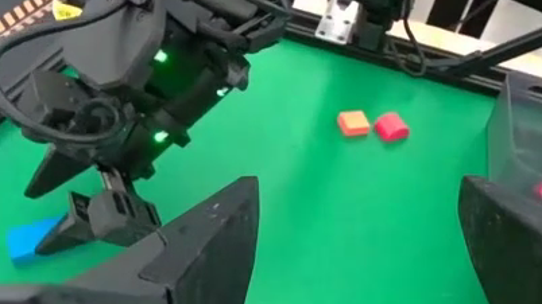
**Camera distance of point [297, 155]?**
518 mm

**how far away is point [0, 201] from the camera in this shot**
439 mm

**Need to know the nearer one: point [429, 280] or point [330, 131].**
point [429, 280]

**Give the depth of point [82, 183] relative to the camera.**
464 mm

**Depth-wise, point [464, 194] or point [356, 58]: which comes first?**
point [464, 194]

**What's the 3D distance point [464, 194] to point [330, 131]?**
455 mm

